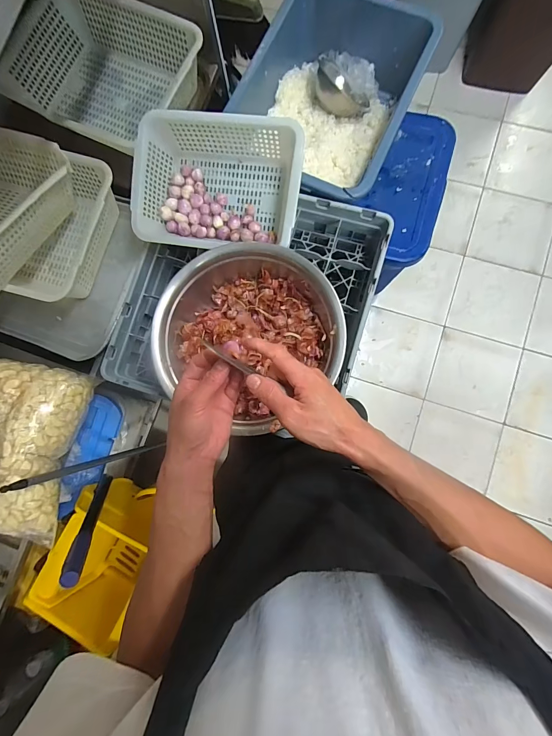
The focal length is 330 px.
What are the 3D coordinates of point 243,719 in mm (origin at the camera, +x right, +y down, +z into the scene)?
(-16, 169, 165)

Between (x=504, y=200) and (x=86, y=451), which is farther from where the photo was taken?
(x=504, y=200)

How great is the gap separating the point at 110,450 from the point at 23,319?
15.98 inches

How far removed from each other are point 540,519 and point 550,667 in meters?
1.429

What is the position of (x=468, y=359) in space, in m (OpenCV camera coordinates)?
(0.759, -0.036, 1.326)

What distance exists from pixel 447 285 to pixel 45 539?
1.497 meters

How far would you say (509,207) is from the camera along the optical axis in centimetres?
136.5

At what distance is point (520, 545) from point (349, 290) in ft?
1.931

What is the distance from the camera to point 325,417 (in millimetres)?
325

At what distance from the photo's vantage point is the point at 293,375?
342 mm

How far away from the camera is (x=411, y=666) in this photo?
0.179 metres

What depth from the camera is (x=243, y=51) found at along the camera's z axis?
0.929 metres

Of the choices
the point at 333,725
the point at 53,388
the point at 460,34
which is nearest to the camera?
the point at 333,725

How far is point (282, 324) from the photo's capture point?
65.1 cm

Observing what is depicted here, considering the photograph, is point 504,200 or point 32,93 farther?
point 504,200

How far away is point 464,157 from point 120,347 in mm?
1571

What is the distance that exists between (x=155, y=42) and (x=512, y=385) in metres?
1.555

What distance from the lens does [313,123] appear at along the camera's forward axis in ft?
2.901

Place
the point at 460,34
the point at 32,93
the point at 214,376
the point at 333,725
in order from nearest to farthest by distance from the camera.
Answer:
the point at 333,725 → the point at 214,376 → the point at 32,93 → the point at 460,34

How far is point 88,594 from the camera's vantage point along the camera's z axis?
864 mm

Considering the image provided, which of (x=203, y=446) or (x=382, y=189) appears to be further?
(x=382, y=189)

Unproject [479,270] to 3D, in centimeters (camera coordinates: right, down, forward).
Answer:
(83.0, -40.1, 136.1)

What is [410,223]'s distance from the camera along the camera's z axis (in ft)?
2.906
